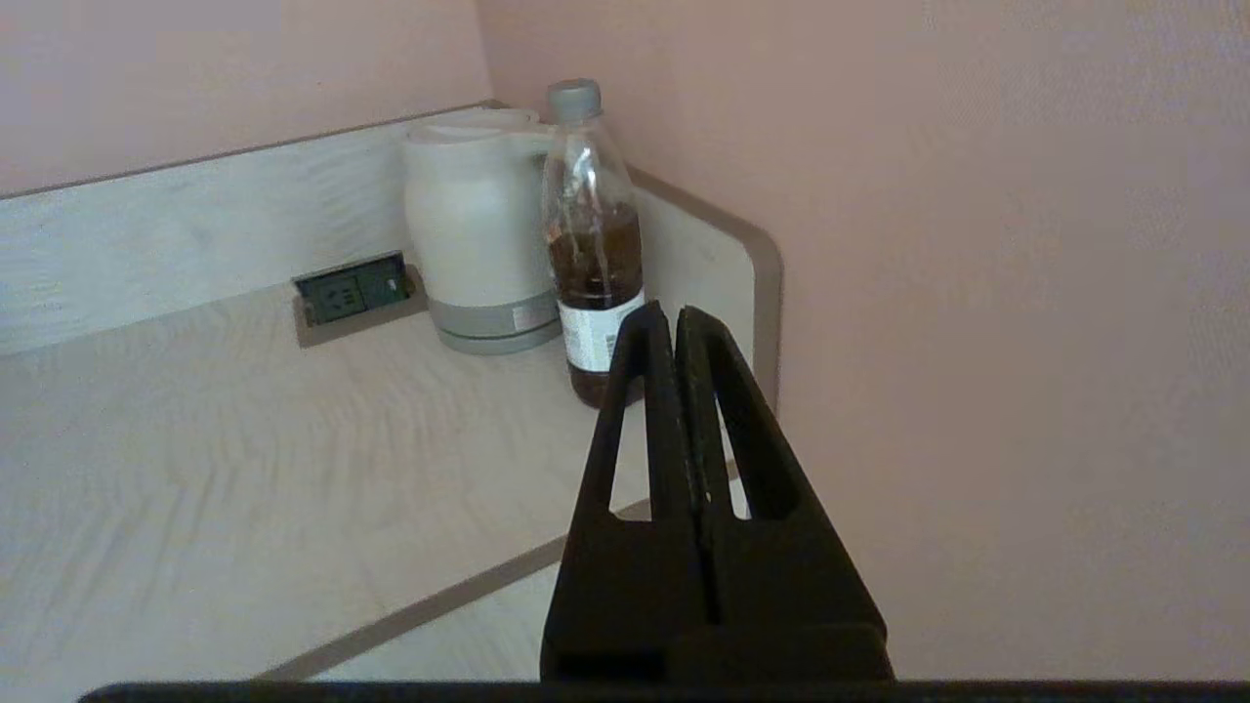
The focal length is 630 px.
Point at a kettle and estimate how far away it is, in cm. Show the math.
Pixel: (475, 149)
Opposite edges: (474, 108), (486, 354)
Apparent size = √((486 - 474)² + (354 - 108)²) = 246 px
Physical size ≈ 20.3 cm
Distance from the camera = focal length × physical size / apparent size = 630 × 20.3 / 246 = 52.0 cm
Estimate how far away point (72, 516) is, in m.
0.438
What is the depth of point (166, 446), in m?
0.494
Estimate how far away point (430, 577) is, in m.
0.367
